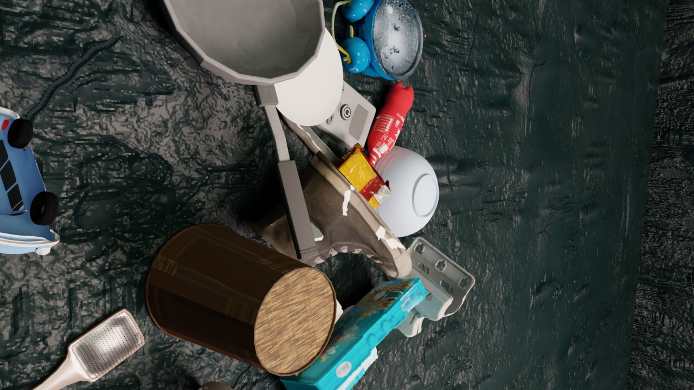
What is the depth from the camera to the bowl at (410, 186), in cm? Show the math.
Opposite edges: (398, 146), (399, 237)
Physical size parallel to the image plane ≈ 14.2 cm
Apparent size = √((399 - 398)² + (237 - 146)²) = 91 px
Focal length ≈ 500 px
Depth = focal length × physical size / apparent size = 500 × 14.2 / 91 = 78.0 cm
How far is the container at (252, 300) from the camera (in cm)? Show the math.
Opposite edges: (149, 266), (331, 334)
Physical size parallel to the image plane ≈ 19.8 cm
Apparent size = √((331 - 149)² + (334 - 266)²) = 194 px
Depth = focal length × physical size / apparent size = 500 × 19.8 / 194 = 51.0 cm
